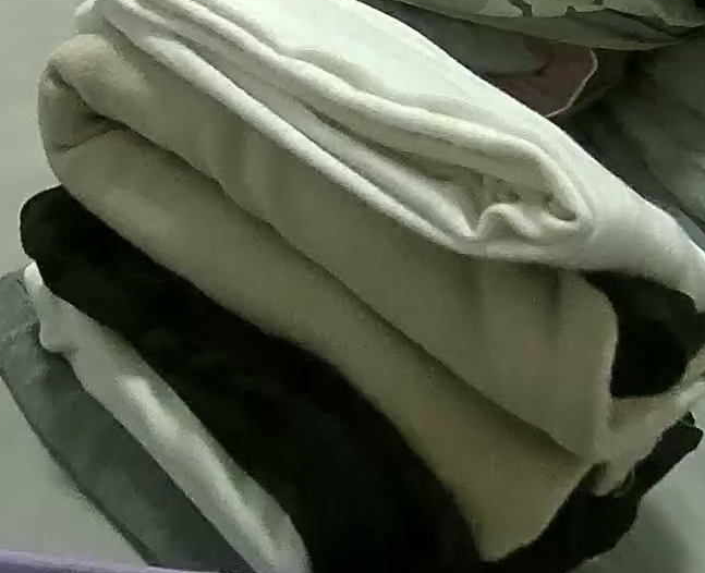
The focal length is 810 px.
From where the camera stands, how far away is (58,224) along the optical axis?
0.236 metres

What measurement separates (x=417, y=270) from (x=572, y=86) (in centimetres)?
65.6

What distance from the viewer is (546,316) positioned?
152 millimetres

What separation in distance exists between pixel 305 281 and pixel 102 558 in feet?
0.358

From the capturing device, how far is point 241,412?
7.60 inches

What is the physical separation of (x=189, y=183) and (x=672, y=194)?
1.854ft

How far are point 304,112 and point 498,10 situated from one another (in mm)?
562

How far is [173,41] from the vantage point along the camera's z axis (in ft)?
0.637

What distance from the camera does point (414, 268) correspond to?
16.5 centimetres

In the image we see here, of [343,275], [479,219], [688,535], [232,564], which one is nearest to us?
[479,219]

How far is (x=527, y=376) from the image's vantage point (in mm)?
157

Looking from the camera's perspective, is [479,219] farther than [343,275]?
No

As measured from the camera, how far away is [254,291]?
0.196 metres

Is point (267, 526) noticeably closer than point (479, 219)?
No

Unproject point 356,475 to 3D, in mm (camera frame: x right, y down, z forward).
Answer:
(1, 41, 174)

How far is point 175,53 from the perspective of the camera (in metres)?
0.192

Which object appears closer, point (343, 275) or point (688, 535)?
point (343, 275)

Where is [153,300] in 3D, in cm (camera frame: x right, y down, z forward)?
(-5.3, 0.3, 21.5)

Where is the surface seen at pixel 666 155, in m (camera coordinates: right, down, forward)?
(0.282, -0.126, 0.700)

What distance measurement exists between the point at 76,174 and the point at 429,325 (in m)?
0.121

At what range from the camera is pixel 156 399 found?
8.49 inches

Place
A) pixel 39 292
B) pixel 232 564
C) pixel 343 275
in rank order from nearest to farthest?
pixel 343 275
pixel 232 564
pixel 39 292

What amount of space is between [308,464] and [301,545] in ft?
0.062
